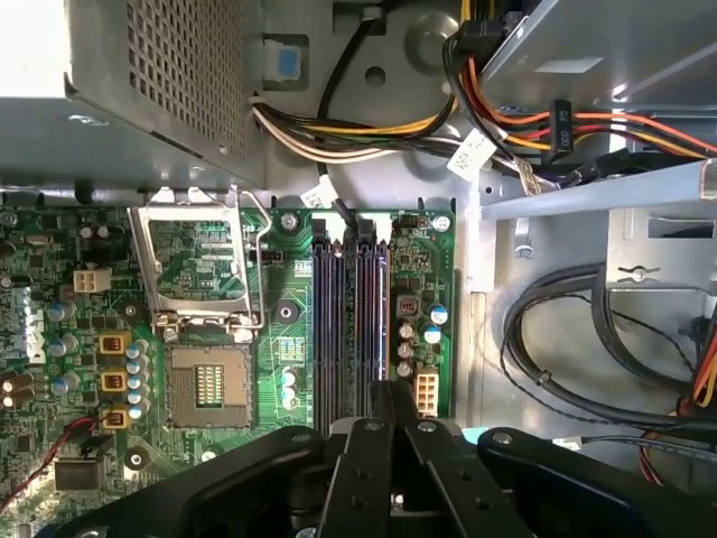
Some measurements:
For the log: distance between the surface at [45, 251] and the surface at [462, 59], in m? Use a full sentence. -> The actual distance between the surface at [45, 251] and the surface at [462, 59] is close to 0.203 m.
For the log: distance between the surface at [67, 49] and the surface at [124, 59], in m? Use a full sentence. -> The actual distance between the surface at [67, 49] and the surface at [124, 59] is close to 0.017 m.
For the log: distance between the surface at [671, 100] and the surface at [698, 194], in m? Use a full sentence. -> The actual distance between the surface at [671, 100] and the surface at [698, 194] is close to 0.149 m.
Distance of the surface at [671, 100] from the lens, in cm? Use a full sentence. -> The z-distance from the camera to the surface at [671, 100] is 19.2 cm.
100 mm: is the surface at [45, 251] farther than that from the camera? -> yep
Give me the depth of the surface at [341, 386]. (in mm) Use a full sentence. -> Relative to the camera, the surface at [341, 386] sits at a depth of 211 mm.
